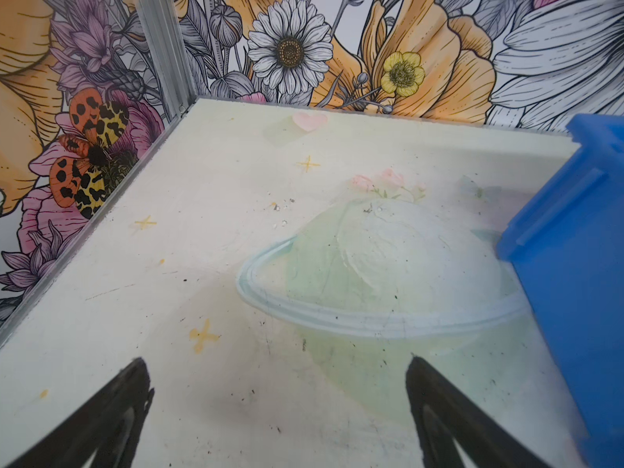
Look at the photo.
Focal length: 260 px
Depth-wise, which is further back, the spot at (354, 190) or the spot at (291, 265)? the spot at (354, 190)
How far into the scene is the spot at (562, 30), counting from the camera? roughly 342 millimeters
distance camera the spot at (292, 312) roughly 217 millimeters
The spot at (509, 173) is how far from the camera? roughly 338 millimeters
